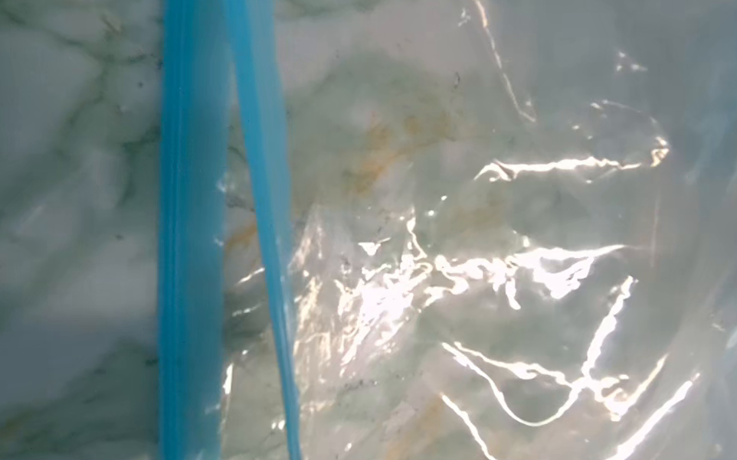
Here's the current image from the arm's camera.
I'm trying to figure out how much farther back the surface at x=283, y=109 is than the surface at x=76, y=149. Any idea? A rough figure will do.
2 centimetres
Depth reading at the surface at x=387, y=8? A rough figure will do.
12 centimetres
Distance, the surface at x=76, y=149 to the surface at x=198, y=275? A rough figure will do.
3 centimetres
the depth at the surface at x=40, y=340? A rough figure will do.
9 centimetres
Say the depth of the surface at x=182, y=112. A rough figure will do.
9 centimetres
Give an estimate of the distance between the surface at x=144, y=6 and the surface at x=387, y=8. A rough figure will do.
5 centimetres
